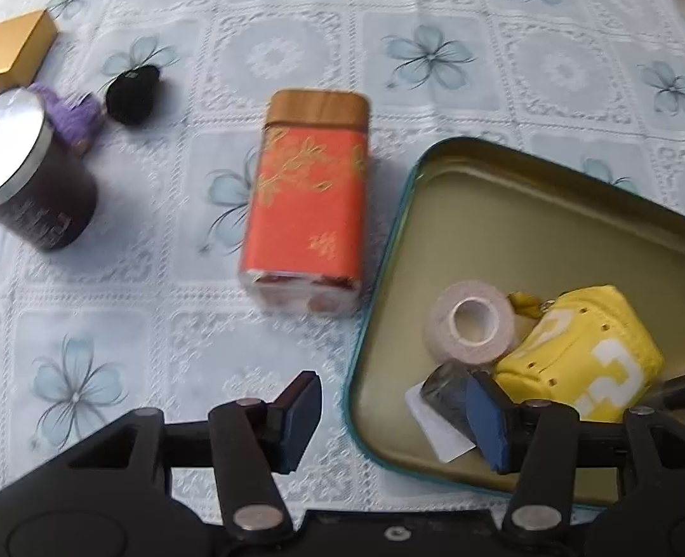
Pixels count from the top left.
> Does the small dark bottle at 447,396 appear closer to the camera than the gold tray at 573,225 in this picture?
Yes.
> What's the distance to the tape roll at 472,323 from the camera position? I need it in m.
Around 0.262 m.
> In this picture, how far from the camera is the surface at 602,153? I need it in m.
Around 0.325 m.
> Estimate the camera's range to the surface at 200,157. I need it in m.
Around 0.319 m.
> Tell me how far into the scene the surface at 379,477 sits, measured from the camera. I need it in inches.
Around 9.9 in.
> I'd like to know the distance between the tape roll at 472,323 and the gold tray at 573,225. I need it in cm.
Around 11.2 cm.
